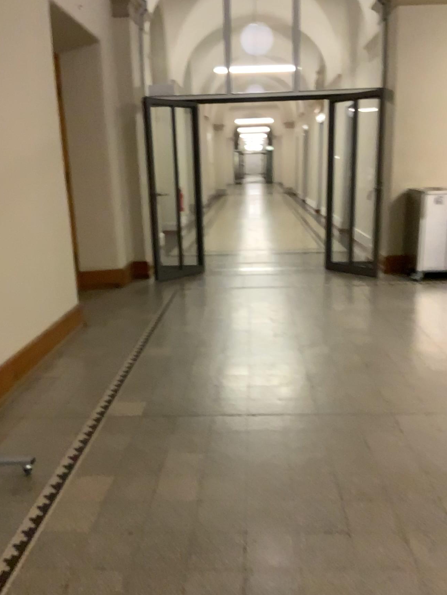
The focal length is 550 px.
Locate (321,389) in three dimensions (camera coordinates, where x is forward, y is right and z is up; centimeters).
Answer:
(343, 61, -57)

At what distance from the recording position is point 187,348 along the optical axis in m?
4.28

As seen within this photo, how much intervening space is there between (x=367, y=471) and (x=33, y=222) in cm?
266

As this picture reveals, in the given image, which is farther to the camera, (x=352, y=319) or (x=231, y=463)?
(x=352, y=319)

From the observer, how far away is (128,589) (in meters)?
1.85

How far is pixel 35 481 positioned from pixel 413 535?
5.34 feet

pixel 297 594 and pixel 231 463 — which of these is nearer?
pixel 297 594

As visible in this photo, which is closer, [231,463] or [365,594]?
[365,594]

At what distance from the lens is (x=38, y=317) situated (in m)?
3.84

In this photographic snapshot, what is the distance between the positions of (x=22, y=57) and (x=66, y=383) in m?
2.16

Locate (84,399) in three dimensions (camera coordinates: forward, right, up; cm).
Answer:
(339, -85, -63)

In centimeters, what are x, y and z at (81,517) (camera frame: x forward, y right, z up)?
(225, -58, -90)

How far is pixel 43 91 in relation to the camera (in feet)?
13.1

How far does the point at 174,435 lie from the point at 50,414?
2.60 ft

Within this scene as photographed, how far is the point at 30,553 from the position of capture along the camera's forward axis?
2043 millimetres

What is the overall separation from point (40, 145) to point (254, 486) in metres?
2.80

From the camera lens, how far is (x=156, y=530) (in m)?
2.15

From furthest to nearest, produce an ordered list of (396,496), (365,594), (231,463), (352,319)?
1. (352,319)
2. (231,463)
3. (396,496)
4. (365,594)

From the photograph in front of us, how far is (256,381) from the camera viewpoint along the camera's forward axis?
359cm

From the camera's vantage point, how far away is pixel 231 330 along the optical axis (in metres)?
4.66

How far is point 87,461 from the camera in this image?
2.68 meters

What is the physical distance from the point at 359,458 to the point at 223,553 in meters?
0.90

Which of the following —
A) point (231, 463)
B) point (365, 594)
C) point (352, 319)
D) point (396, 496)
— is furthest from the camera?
point (352, 319)
